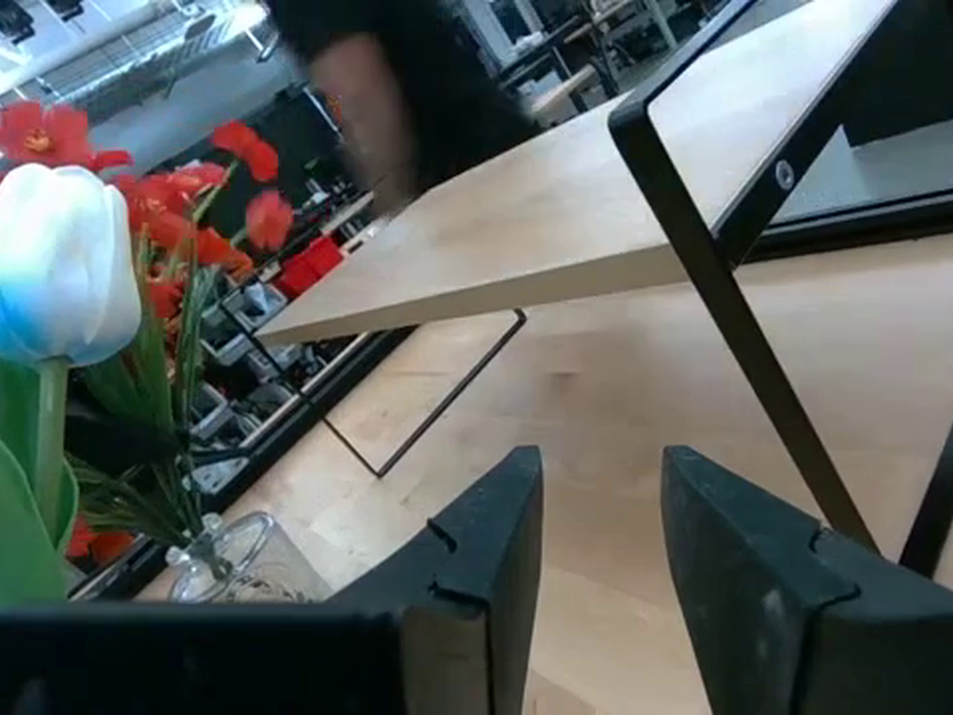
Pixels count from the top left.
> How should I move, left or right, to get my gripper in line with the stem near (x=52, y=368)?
left
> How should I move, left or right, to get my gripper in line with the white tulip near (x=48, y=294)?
left
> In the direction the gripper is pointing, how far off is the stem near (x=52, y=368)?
~3.9 centimetres
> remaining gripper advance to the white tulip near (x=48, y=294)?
~3.8 centimetres
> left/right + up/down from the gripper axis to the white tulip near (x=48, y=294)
left: 11.6 centimetres / up: 2.1 centimetres
